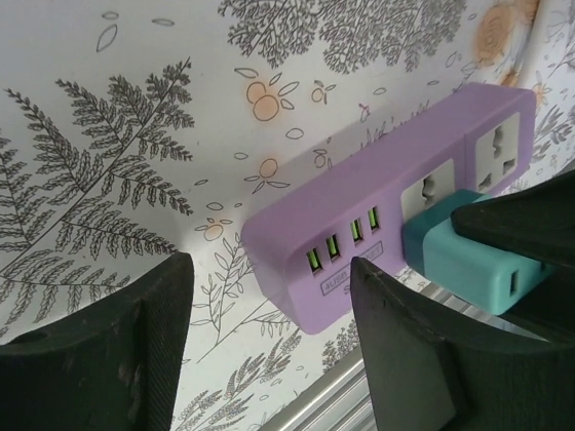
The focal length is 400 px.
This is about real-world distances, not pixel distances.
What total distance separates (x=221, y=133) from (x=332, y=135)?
0.054m

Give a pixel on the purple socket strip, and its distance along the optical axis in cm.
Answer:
(373, 210), 16.6 cm

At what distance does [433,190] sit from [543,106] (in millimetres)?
151

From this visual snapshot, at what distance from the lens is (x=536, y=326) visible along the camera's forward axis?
6.03 inches

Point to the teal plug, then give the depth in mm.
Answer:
[456,263], 155 mm

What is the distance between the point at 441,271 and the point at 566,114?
0.208 m

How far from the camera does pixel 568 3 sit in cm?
24.3

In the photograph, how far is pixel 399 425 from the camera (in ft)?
0.297

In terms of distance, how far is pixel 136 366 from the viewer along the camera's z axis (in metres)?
0.088

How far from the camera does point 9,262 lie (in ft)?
0.396

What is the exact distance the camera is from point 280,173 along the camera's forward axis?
6.62 inches

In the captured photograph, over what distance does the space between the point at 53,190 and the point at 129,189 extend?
0.023m

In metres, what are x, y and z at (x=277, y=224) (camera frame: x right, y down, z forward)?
(-0.004, 0.003, 0.160)

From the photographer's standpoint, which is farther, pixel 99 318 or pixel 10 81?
pixel 10 81

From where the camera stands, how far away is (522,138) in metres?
0.205

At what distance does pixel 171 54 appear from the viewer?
126mm

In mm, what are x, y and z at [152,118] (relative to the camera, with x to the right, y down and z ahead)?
(-45, -32, 130)

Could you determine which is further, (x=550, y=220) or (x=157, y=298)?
(x=550, y=220)

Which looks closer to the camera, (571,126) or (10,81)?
(10,81)
